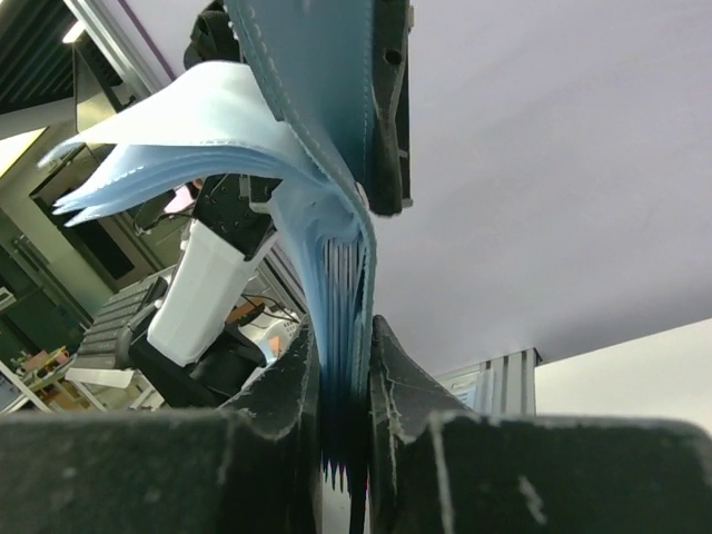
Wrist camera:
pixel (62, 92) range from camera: 4193 mm.
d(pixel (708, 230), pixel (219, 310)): 575 mm.
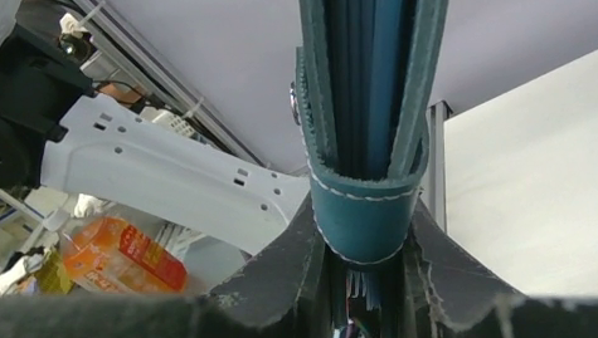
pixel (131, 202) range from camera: 412 mm.
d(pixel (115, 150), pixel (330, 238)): 329 mm.
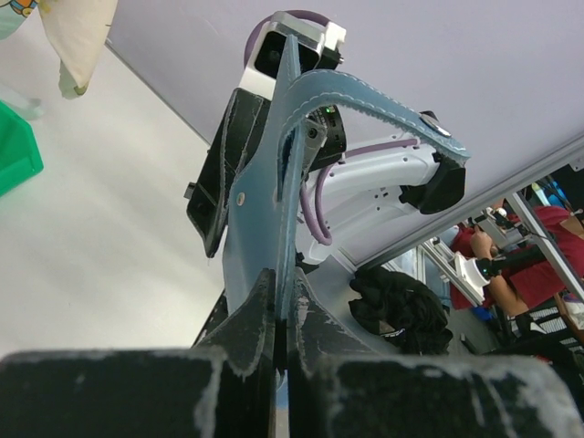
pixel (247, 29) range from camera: 800 mm.
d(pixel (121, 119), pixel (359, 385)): 793 mm.
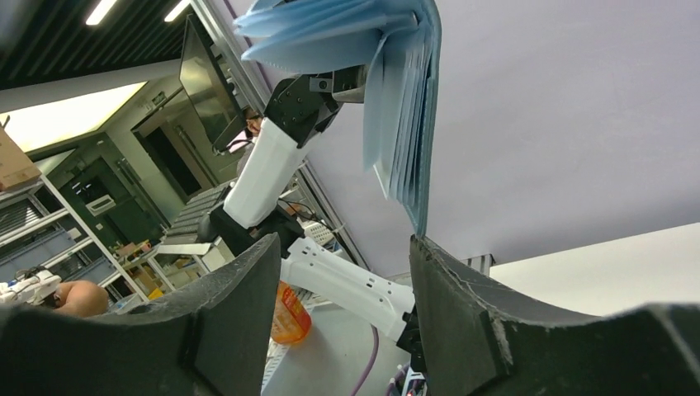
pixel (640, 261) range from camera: 544 mm.
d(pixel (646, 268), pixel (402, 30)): 603 mm.
